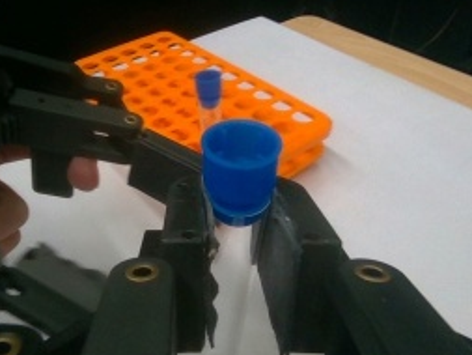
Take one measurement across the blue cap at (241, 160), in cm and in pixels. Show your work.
Actual size ≈ 2.0 cm
Edge pixels: (241, 120), (241, 225)
Size in pixels = 225 - 120 = 105 px
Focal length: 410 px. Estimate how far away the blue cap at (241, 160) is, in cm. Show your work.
Distance = focal length · actual size / size in pixels = 410 · 2.0 / 105 = 7.8 cm
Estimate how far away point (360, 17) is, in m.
1.441
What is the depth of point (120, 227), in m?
0.312
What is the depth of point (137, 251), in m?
0.294
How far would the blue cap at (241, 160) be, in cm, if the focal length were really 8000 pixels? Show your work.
Distance = focal length · actual size / size in pixels = 8000 · 2.0 / 105 = 152.4 cm
